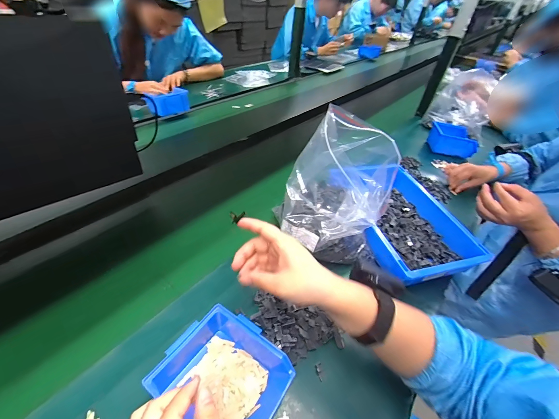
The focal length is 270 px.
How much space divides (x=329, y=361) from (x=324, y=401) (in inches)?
1.98

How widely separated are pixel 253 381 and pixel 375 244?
0.310m

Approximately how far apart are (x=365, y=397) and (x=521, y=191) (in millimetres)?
478

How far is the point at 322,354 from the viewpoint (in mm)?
394

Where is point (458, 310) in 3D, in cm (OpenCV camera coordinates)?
(51.5, 29.0, 77.0)

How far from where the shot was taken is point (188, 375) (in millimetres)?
354

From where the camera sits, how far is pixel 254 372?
362mm

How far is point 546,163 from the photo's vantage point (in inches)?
28.28

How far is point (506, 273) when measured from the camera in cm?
67.9

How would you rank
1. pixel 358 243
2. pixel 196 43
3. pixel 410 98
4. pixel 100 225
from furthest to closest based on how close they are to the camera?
pixel 196 43 → pixel 410 98 → pixel 100 225 → pixel 358 243

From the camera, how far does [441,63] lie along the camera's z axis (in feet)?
3.158

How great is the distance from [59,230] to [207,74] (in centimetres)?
103.0

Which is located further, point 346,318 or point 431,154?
point 431,154

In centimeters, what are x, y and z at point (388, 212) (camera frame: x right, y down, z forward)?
(24.4, 0.8, 59.8)

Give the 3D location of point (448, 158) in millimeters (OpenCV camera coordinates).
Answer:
(615, -187, 975)

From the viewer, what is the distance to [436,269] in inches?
19.23

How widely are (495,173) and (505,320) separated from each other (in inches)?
15.46

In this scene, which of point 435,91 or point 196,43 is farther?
point 196,43

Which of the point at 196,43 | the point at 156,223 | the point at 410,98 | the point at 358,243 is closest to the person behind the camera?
the point at 358,243

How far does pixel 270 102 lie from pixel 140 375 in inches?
49.24

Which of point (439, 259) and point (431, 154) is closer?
point (439, 259)

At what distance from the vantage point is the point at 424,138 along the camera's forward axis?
1.034m

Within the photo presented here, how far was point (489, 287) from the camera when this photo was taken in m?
0.701
